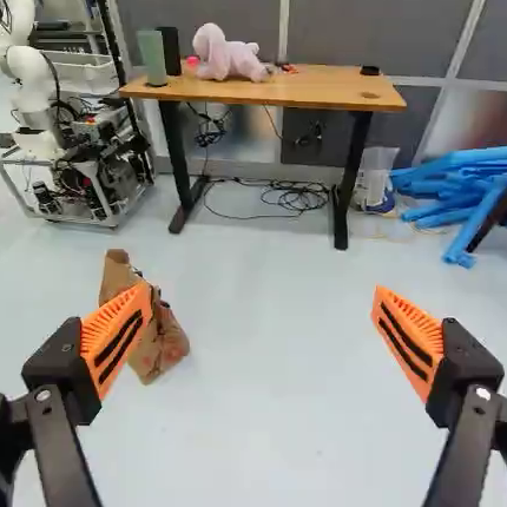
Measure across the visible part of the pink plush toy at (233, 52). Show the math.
Physical size ≈ 24.3 cm
Endpoints: (195, 51), (257, 53)
Size in pixels = √((257 - 195)² + (53 - 51)²) = 62 px
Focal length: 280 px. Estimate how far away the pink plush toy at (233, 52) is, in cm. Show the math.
Depth = focal length × physical size / size in pixels = 280 × 24.3 / 62 = 109.7 cm
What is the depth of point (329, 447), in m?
0.808
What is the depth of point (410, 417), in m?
0.863
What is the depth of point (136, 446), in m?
0.807
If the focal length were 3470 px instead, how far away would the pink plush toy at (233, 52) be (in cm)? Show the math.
Depth = focal length × physical size / size in pixels = 3470 × 24.3 / 62 = 1360.0 cm
